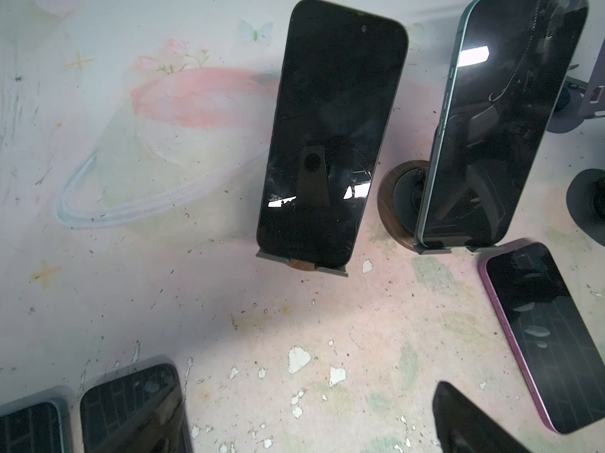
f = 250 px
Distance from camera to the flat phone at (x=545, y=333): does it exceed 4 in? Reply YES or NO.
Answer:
YES
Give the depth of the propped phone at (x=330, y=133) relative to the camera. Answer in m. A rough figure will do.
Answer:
0.17
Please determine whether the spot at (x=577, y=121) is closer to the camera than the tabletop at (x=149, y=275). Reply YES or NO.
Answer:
NO
